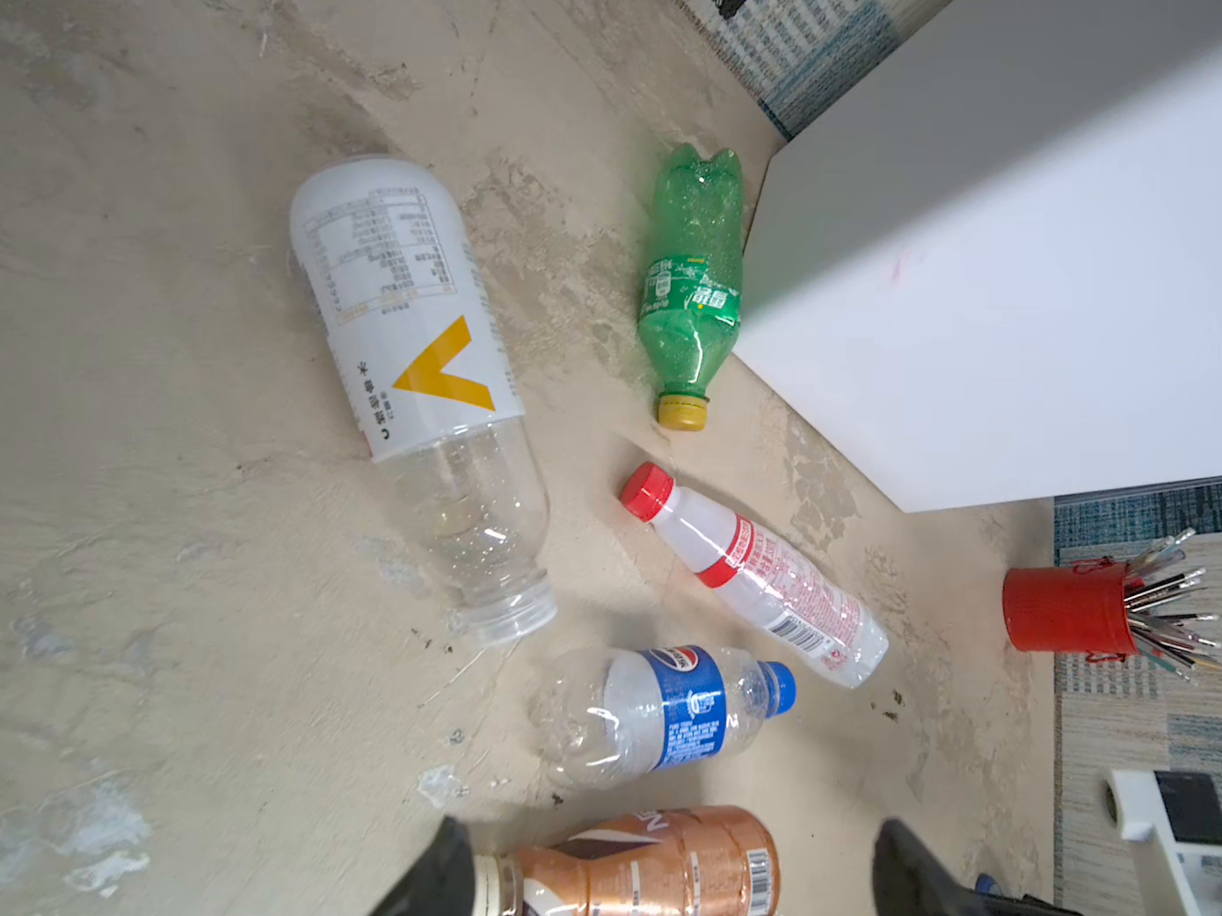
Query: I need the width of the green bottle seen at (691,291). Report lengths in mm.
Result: Approximately 58 mm.
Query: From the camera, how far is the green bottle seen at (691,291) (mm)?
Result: Approximately 348 mm.
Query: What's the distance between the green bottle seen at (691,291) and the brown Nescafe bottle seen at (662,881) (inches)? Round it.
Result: Approximately 11 in.
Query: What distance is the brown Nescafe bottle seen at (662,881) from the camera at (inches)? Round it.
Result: Approximately 11 in.
